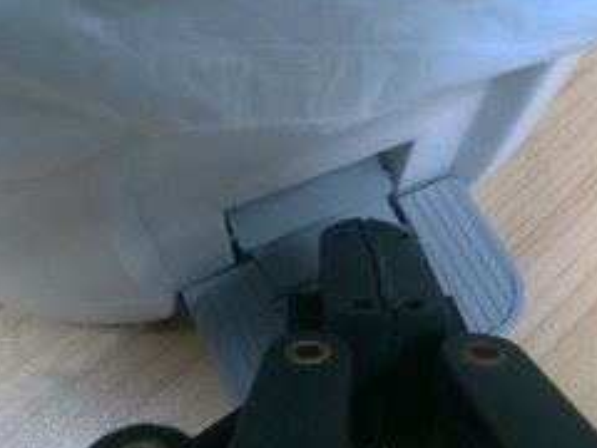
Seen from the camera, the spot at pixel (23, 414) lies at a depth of 112 mm.
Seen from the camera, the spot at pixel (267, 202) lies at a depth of 98 mm.
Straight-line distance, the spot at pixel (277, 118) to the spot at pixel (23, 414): 98 mm.
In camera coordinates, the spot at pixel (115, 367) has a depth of 117 mm.
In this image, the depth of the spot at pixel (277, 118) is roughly 48 mm.
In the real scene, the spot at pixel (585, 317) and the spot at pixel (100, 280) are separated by 107 mm, point to point.
